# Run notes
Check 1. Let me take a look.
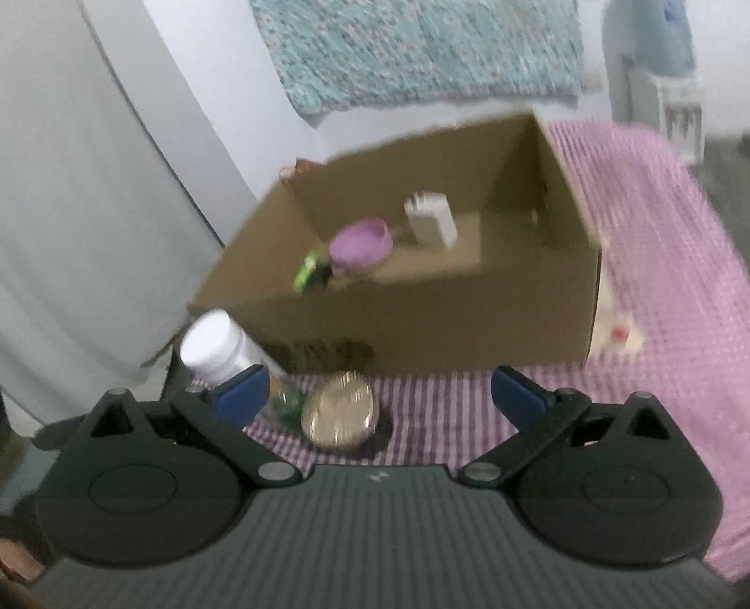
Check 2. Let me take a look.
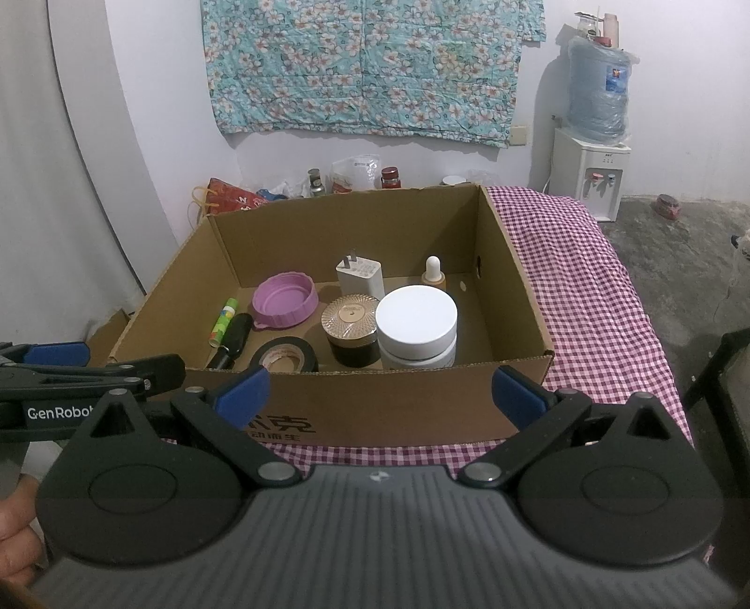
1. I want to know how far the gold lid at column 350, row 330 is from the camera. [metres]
0.273 meters
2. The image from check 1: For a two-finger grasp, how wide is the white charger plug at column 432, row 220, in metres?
0.043 meters
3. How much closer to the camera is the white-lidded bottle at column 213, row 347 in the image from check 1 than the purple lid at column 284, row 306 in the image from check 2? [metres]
0.151 meters
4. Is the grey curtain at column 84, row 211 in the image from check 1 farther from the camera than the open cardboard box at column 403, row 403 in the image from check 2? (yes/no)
yes
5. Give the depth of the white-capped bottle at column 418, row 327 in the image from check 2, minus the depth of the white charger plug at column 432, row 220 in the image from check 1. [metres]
-0.145 meters
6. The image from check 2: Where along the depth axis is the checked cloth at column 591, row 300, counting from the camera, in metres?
0.341 meters
